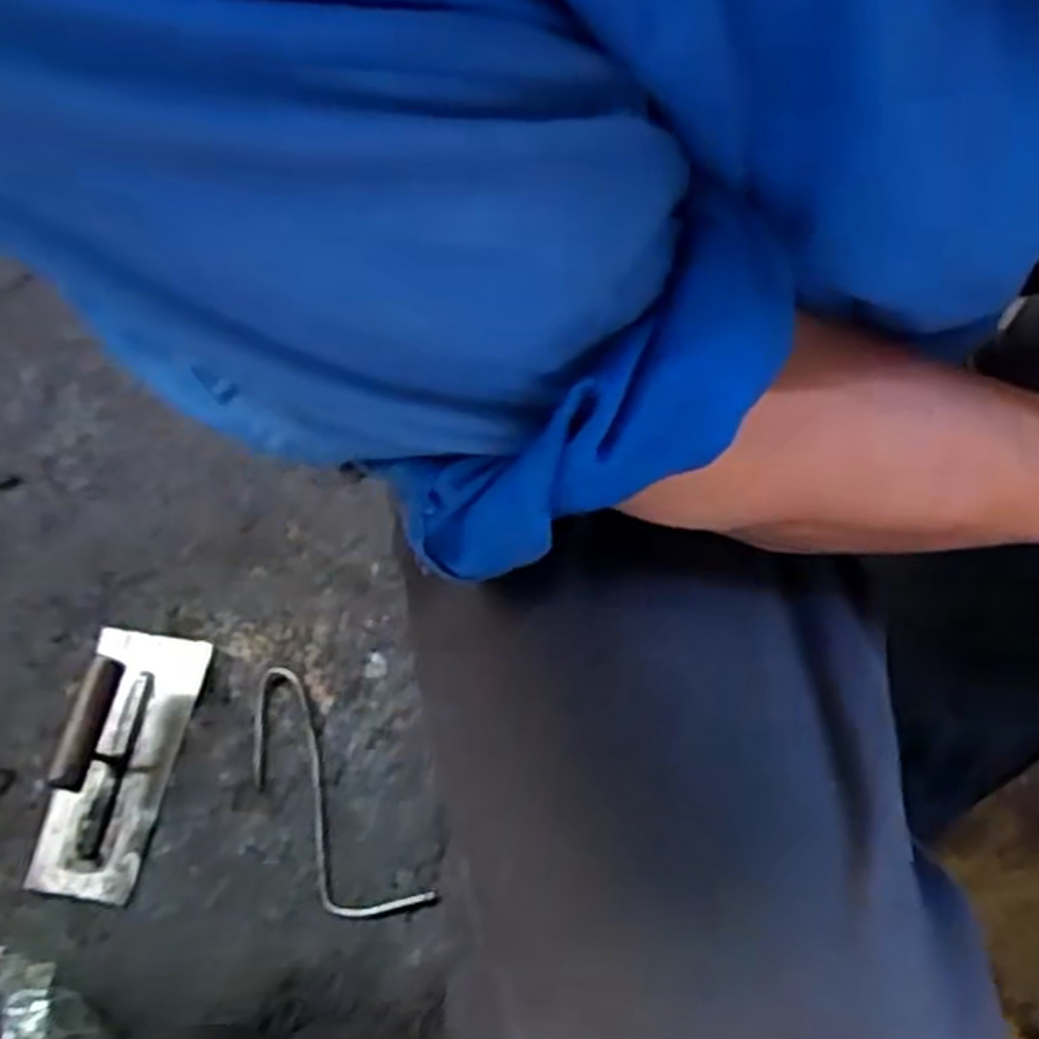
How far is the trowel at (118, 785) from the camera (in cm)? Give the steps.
Edge pixels: (158, 634), (69, 899)
Physical size ≈ 20.1 cm
Apparent size = √((158 − 69)² + (899 − 634)²) = 280 px
Focal length ≈ 1010 px
Depth = focal length × physical size ÷ apparent size = 1010 × 20.1 ÷ 280 = 72.5 cm
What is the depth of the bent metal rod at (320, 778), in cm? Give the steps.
Edge pixels: (267, 668), (419, 913)
Physical size ≈ 20.9 cm
Apparent size = √((419 − 267)² + (913 − 668)²) = 288 px
Depth = focal length × physical size ÷ apparent size = 1010 × 20.9 ÷ 288 = 73.3 cm
